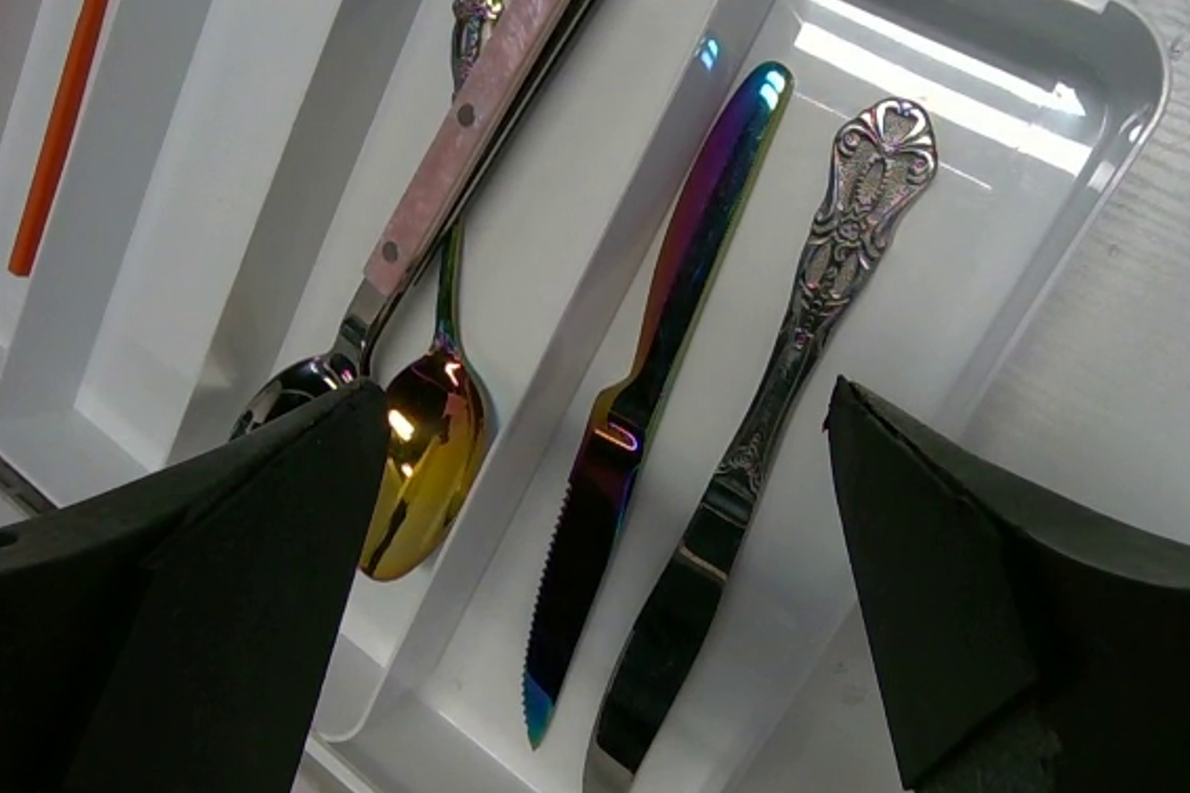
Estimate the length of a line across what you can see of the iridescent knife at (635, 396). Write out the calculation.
True size ~ 20.0 cm
Edges: (523, 690), (764, 63)
Apparent size = sqrt((764 - 523)**2 + (690 - 63)**2) = 672 px
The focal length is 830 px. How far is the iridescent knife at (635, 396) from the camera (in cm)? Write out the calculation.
Distance = focal length * true size / apparent size = 830 * 20.0 / 672 = 24.7 cm
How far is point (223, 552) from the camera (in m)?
0.091
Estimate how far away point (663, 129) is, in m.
0.199
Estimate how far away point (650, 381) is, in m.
0.235
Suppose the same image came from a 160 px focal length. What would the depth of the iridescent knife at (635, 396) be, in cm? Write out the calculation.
Distance = focal length * true size / apparent size = 160 * 20.0 / 672 = 4.8 cm
